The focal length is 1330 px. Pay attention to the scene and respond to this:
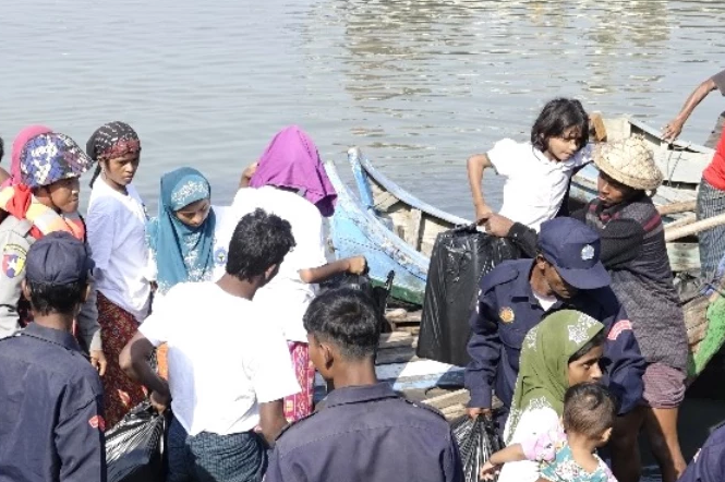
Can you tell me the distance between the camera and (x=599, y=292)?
496 centimetres

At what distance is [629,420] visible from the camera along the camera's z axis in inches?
227

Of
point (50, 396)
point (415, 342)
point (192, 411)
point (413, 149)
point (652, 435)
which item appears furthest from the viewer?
point (413, 149)

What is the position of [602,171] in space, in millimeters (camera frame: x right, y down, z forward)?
(977, -281, 5534)

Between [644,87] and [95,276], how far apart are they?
12598mm

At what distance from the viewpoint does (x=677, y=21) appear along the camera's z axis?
70.0ft

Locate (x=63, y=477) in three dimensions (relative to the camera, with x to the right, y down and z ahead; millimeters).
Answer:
(-848, 670, 3723)

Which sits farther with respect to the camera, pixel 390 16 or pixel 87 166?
pixel 390 16

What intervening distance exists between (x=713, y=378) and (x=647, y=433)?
153cm

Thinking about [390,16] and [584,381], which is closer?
[584,381]

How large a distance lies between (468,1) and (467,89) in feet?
22.5

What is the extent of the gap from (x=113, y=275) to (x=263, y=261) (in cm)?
135

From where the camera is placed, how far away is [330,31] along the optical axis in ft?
68.8

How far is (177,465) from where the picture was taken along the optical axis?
476 centimetres

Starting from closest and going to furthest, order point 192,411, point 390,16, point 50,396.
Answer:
point 50,396, point 192,411, point 390,16

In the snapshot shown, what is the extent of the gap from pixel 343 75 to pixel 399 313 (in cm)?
1068

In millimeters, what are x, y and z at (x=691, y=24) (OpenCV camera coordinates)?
(5057, -3325, 21039)

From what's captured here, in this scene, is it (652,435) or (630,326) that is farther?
(652,435)

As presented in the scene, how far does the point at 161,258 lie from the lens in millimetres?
5496

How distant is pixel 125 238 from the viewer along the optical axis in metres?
5.42

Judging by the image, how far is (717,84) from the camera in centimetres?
806

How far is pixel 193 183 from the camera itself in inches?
209

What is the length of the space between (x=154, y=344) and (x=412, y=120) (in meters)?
11.2
